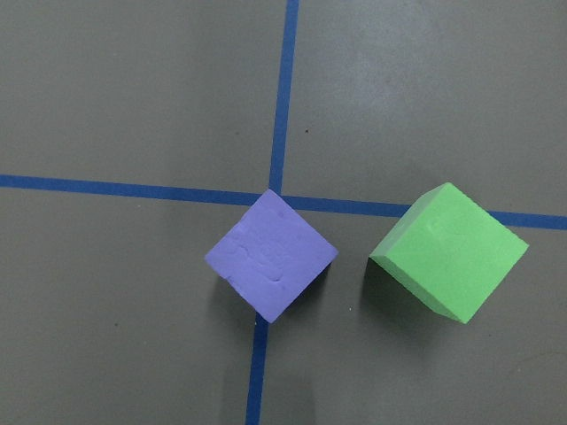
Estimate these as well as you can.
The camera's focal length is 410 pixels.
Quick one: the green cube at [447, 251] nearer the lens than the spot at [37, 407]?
Yes
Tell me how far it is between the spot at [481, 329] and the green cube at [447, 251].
About 3.6in
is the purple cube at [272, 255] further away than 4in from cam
Yes
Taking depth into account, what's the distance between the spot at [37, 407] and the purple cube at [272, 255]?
About 8.8in
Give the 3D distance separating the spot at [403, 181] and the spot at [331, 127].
About 2.7in
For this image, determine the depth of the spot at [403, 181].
About 12.1in
